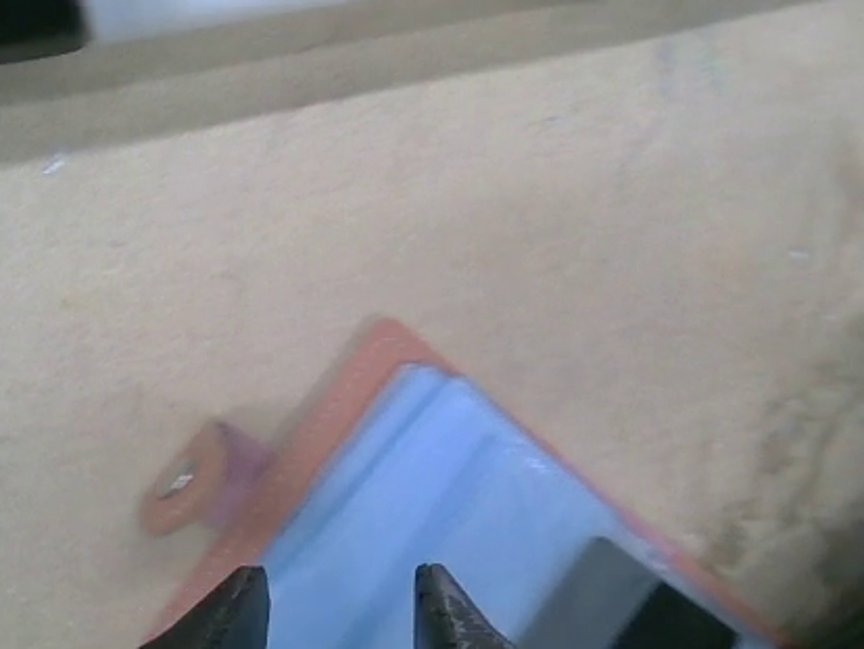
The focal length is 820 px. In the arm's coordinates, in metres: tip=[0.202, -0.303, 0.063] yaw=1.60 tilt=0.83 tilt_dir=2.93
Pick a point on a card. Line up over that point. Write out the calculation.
Card: at (645, 629)
Where the gripper would land: (300, 547)
Gap right in the picture ≈ 0.085 m
Gap up in the picture ≈ -0.023 m
Picture right, in the arm's axes = (cos(yaw), sin(yaw)) = (cos(1.60), sin(1.60)) = (-0.029, 1.000)
Picture up, in the arm's axes = (-sin(yaw), cos(yaw)) = (-1.000, -0.029)
Move = gap right × picture right + gap up × picture up = 0.085 × (-0.029, 1.000) + (-0.023) × (-1.000, -0.029) = (0.021, 0.086) m
Target = tip + move = (0.202, -0.303) + (0.021, 0.086) = (0.223, -0.217) m
Length of the move = √(0.021² + 0.086²) = 0.089 m
Lined up already (within 0.02 m)? 0.089 ≥ 0.02, so no
